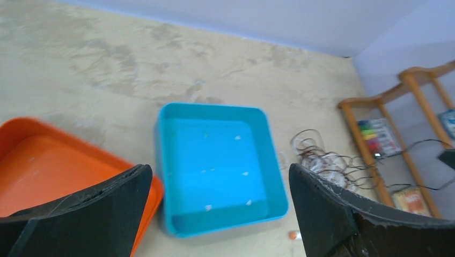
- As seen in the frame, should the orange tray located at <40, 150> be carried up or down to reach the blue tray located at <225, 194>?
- Down
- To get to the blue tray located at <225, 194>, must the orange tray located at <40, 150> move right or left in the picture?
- Right
